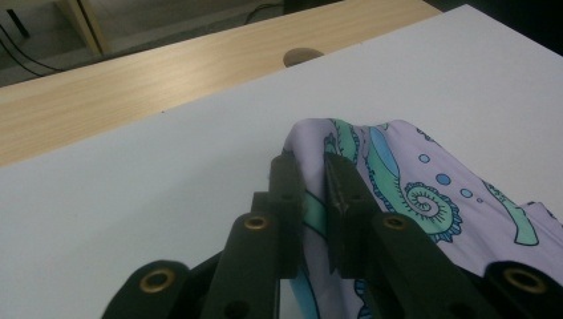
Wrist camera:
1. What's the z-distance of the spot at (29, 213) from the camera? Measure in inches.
~5.6 inches
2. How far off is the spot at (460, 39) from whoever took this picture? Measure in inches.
~12.1 inches
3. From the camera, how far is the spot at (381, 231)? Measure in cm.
~6.8 centimeters
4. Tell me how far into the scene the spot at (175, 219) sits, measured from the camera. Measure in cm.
~15.1 centimeters
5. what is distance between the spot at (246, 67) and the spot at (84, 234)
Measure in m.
~0.190 meters
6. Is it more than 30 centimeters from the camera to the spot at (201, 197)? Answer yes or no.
No
